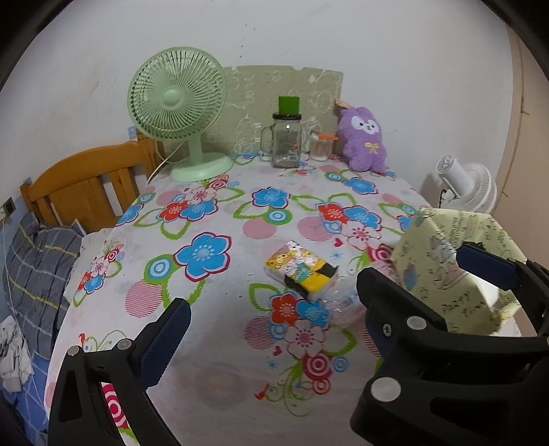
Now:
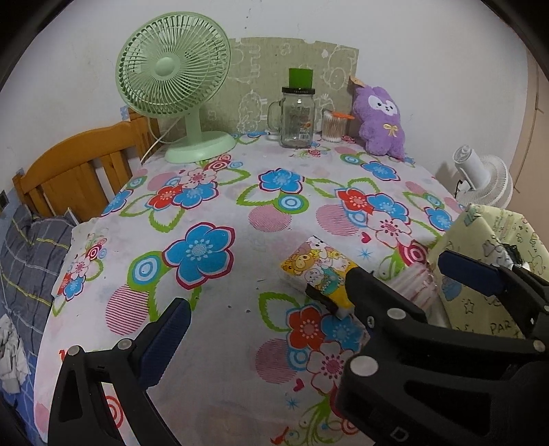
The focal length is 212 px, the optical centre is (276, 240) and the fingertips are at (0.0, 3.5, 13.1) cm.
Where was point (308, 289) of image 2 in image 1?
[286, 279]
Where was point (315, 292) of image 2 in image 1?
[291, 282]
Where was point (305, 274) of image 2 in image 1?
[283, 268]
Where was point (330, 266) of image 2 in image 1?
[303, 262]
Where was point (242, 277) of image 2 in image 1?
[237, 272]
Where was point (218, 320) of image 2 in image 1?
[217, 303]
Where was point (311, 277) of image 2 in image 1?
[287, 269]
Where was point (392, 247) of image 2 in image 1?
[361, 249]
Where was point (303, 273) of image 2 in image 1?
[282, 267]
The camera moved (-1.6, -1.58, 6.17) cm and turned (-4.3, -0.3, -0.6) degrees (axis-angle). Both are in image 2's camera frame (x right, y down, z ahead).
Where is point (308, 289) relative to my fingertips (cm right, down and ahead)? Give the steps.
In image 1: (286, 279)
Lens distortion: small
With the camera's turn undone = (286, 279) rotated by (4.3, 0.3, 0.6) degrees = (287, 263)
Parallax in y = 263 - 289 = -26 px
Pixels from centre = 263 - 240 = 23 px
Depth = (focal length * move down - pixels from centre * move ahead) / parallax = (212 * (-1.58) - 23 * 6.17) / (-26) = (-334.96 - 141.91) / (-26) = -476.87 / (-26) = 18.3 cm
Right of the camera = (x - centre x) * depth / focal length = (308 - 276) * 18.3 / 212 = 2.8 cm
Down from the camera = (y - centre y) * depth / focal length = (289 - 240) * 18.3 / 212 = 4.2 cm
Offset = (right, down, depth) - fingertips = (2.8, 4.2, 18.3) - (0.0, 3.5, 13.1) = (2.8, 0.7, 5.2) cm
Would closing now pinch that exact spot? no
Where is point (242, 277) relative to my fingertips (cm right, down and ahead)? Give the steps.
In image 1: (237, 272)
Lens distortion: small
With the camera's turn undone = (237, 272) rotated by (4.3, 0.3, 0.6) degrees = (238, 255)
Parallax in y = 255 - 277 = -22 px
Pixels from centre = 255 - 240 = 15 px
Depth = (focal length * move down - pixels from centre * move ahead) / parallax = (212 * (-1.58) - 15 * 6.17) / (-22) = (-334.96 - 92.55) / (-22) = -427.51 / (-22) = 19.4 cm
Right of the camera = (x - centre x) * depth / focal length = (242 - 276) * 19.4 / 212 = -3.1 cm
Down from the camera = (y - centre y) * depth / focal length = (277 - 240) * 19.4 / 212 = 3.4 cm
Offset = (right, down, depth) - fingertips = (-3.1, 3.4, 19.4) - (0.0, 3.5, 13.1) = (-3.1, -0.1, 6.3) cm
Would closing now pinch that exact spot? no
